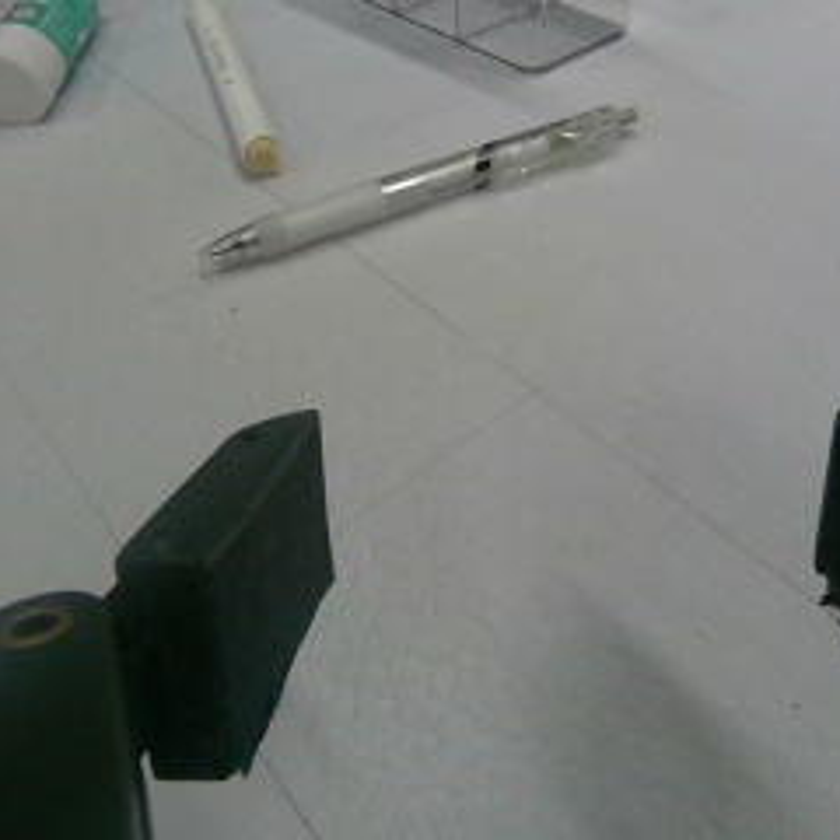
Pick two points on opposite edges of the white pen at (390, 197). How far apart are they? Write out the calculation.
Actual size ≈ 14.8 cm
Endpoints: (201, 257), (635, 120)
Apparent size = sqrt((635 - 201)^2 + (257 - 120)^2) = 455 px
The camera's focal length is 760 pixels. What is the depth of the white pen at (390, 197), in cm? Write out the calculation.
Depth = focal length * actual size / apparent size = 760 * 14.8 / 455 = 24.7 cm
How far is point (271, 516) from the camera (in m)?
0.079
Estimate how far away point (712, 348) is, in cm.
19.2
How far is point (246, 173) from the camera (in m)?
0.249
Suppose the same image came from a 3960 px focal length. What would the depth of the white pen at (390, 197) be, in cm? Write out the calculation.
Depth = focal length * actual size / apparent size = 3960 * 14.8 / 455 = 128.8 cm
